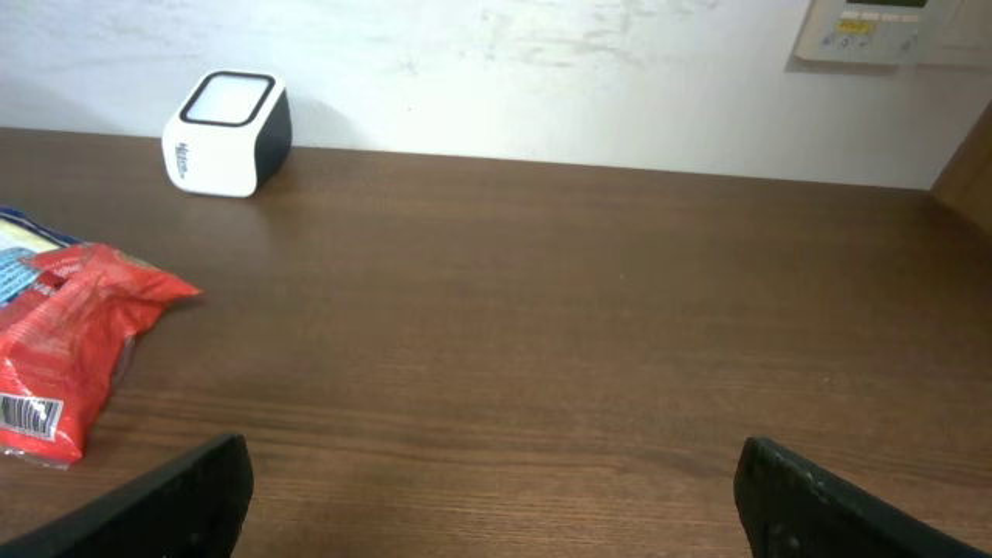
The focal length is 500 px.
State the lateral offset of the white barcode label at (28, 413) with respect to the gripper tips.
left by 0.232 meters

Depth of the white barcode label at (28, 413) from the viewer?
0.250 meters

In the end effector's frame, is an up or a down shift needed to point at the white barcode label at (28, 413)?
down

